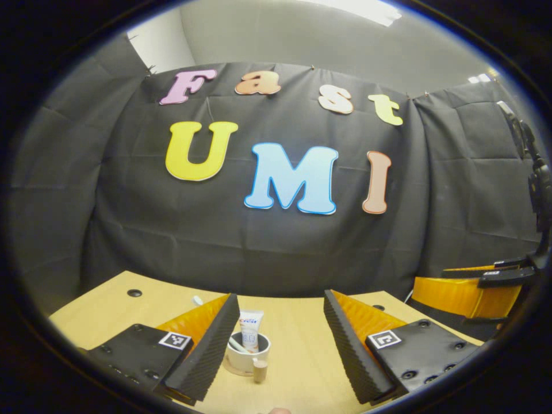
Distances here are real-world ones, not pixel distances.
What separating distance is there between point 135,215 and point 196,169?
420 mm

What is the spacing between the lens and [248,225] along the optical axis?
785 mm

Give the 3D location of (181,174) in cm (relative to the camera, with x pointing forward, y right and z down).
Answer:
(76.8, -45.0, -17.5)

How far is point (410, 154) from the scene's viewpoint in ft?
2.74

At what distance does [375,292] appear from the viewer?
2.424 ft

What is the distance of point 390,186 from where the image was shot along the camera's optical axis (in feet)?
2.74

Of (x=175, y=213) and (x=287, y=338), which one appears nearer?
(x=287, y=338)

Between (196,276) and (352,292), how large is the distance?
80.4cm

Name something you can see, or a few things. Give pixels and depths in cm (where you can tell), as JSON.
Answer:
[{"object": "desktop", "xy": [306, 345], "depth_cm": 36.7}, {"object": "toothbrush", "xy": [236, 345]}]

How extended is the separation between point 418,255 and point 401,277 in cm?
19.4

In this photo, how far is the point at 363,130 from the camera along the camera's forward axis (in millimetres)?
815

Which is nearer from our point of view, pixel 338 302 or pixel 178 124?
pixel 338 302

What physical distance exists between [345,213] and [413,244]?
21.24 inches

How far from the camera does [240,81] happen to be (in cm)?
81.3

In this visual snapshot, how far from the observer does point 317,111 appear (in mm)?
816

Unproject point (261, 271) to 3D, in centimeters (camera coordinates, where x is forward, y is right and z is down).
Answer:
(78.2, -6.9, 33.2)

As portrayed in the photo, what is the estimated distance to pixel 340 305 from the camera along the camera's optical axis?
0.11m

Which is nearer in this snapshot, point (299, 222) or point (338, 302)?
point (338, 302)
